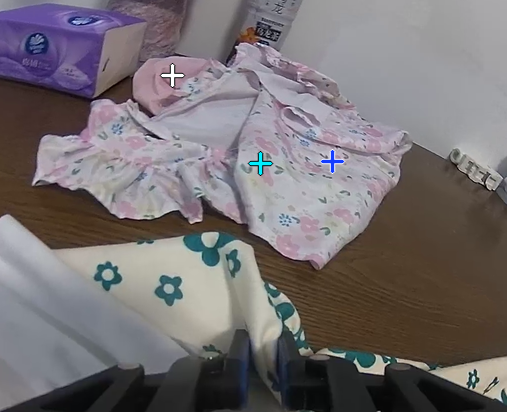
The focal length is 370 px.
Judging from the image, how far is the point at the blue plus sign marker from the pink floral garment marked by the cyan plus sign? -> 100mm
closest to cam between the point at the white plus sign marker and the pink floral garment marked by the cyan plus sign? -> the pink floral garment marked by the cyan plus sign
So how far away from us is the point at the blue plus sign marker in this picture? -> 324mm
